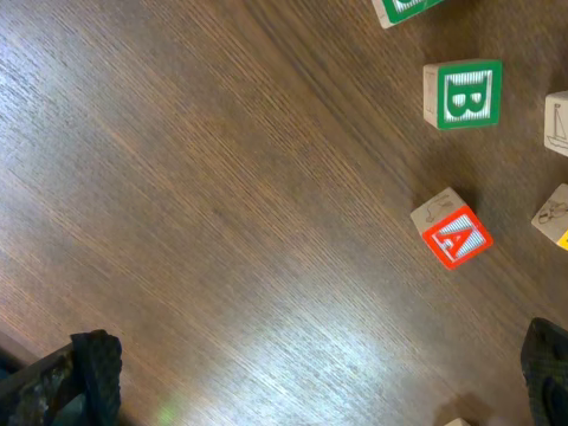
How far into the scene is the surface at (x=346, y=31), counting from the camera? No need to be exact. Around 20 cm.
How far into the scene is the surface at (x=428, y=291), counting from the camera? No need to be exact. Around 26 cm.
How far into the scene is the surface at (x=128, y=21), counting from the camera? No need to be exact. Around 21 cm.
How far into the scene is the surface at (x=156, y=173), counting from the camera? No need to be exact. Around 25 cm.
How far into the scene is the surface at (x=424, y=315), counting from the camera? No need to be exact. Around 27 cm.
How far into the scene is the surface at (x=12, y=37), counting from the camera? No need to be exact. Around 22 cm.
